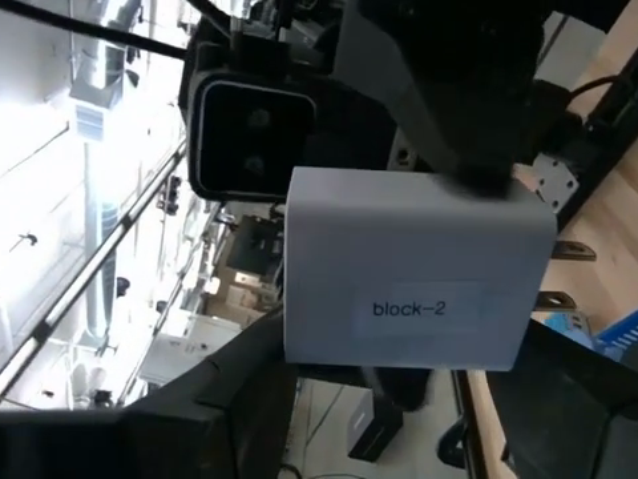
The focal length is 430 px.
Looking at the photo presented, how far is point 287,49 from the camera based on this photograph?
0.163m

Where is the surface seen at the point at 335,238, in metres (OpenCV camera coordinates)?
(0.003, 0.000, 0.069)

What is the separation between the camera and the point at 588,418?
60 mm

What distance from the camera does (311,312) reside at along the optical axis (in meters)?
0.076

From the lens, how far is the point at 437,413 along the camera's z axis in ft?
7.678

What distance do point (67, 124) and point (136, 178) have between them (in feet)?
2.850

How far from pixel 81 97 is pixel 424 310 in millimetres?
4443

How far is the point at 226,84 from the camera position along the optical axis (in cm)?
15.3

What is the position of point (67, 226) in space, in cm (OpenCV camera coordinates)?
(-239.1, -11.9, 428.3)

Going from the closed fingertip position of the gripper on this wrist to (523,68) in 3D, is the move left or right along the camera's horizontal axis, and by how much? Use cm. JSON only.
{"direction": "right", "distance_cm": 3.2}

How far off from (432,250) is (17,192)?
4.314 m

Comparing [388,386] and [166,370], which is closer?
[388,386]

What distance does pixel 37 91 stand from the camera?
3.586 meters

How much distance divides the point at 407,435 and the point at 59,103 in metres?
3.842

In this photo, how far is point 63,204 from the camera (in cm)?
417.5

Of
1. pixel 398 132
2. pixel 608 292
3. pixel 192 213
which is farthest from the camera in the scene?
pixel 192 213

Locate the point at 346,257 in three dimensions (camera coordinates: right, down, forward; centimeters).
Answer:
(0.5, 0.3, 7.1)

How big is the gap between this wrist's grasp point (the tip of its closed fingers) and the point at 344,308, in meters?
0.037

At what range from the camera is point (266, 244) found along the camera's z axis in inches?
171.57

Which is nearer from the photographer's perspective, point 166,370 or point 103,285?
point 103,285

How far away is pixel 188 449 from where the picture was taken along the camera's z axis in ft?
0.153

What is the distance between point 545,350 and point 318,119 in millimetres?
116

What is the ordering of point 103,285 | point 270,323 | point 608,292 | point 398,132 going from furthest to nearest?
point 103,285 > point 608,292 > point 398,132 > point 270,323

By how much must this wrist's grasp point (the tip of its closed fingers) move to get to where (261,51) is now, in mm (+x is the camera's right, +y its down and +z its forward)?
(-39, -87, 47)

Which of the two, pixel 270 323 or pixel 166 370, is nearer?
pixel 270 323

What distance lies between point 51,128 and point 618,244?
4360 millimetres

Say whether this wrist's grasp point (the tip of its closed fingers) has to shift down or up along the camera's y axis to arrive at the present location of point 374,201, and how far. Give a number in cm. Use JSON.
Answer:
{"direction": "up", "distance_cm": 2.6}
